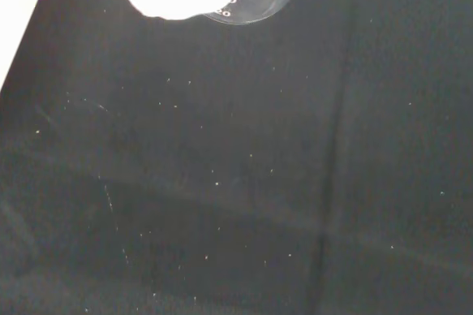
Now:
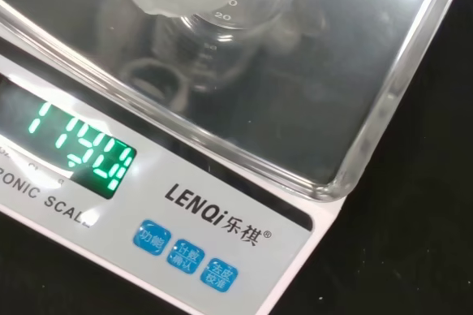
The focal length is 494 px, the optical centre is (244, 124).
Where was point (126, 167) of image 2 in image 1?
out of view
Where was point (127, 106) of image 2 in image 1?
out of view
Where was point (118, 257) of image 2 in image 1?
out of view
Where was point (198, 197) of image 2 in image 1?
out of view
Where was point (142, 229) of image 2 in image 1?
out of view
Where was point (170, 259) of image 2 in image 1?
out of view
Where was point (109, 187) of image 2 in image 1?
out of view
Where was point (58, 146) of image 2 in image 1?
out of view
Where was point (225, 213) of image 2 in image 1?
out of view
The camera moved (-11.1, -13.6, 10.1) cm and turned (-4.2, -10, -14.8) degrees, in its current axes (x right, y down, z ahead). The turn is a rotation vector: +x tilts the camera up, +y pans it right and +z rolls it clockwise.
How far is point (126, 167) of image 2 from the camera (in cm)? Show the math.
Match in image 1: out of view, so can't triangulate
Estimated depth ~ 20.1 cm
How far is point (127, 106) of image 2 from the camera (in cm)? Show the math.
Match in image 1: out of view, so can't triangulate
Estimated depth ~ 17.9 cm
